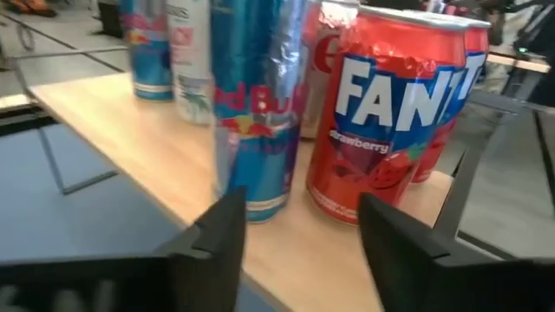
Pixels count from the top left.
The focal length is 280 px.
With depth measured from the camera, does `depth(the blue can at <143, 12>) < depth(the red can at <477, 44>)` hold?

no

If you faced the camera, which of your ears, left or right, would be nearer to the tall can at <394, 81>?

left

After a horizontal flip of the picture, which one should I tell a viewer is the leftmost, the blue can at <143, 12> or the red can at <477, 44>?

the red can

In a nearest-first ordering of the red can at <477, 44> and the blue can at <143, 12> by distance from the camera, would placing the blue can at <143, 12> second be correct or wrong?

correct

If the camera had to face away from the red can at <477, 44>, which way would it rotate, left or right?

left

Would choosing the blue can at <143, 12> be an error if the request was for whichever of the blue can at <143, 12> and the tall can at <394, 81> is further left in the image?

no

